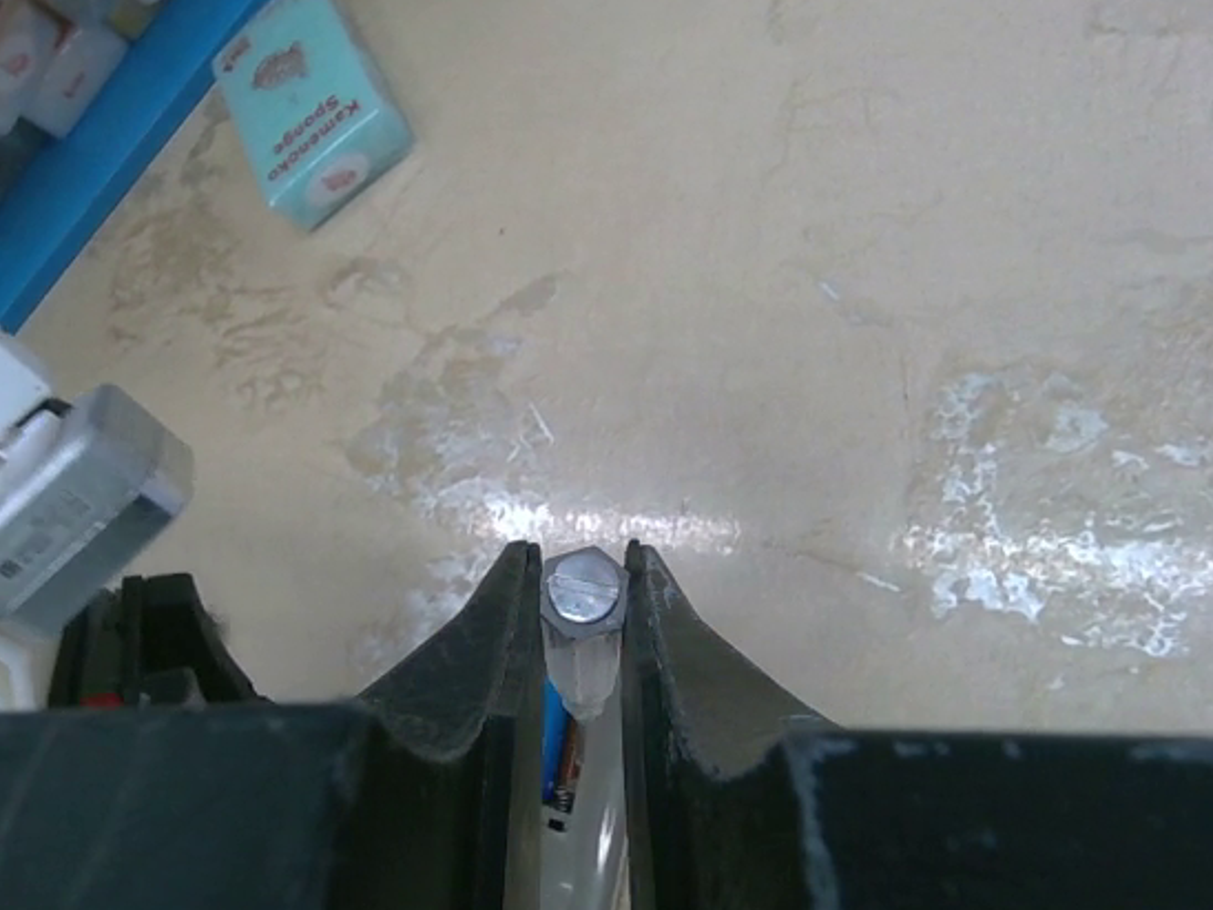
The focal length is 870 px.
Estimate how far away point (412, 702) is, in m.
0.080
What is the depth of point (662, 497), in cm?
30.3
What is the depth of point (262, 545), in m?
0.376
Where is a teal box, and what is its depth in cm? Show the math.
Location: (322, 125)
Opposite edges: (243, 142), (370, 61)
Span in the image = sqrt((370 - 243)^2 + (142 - 61)^2) = 151 px
Real span ≈ 7.2 cm
Distance from the camera = focal length * real span / span in the image = 870 * 7.2 / 151 = 41.5 cm
